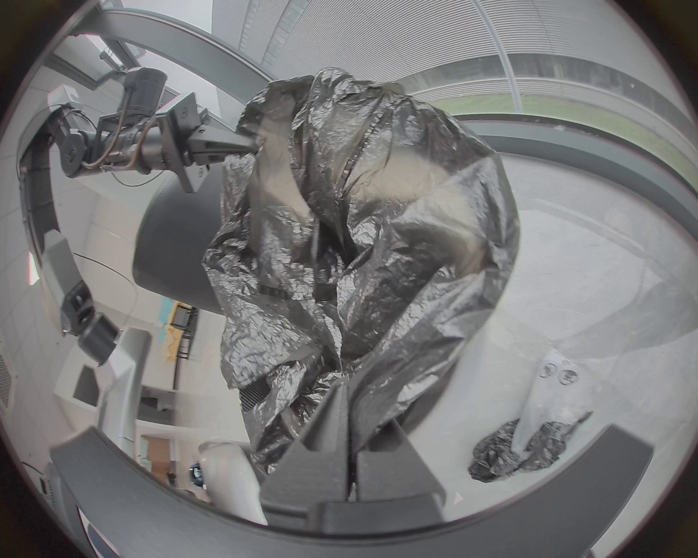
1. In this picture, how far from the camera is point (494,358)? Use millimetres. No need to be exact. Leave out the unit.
221
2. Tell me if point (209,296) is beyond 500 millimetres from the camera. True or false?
false
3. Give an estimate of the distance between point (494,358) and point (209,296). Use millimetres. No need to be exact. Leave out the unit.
509
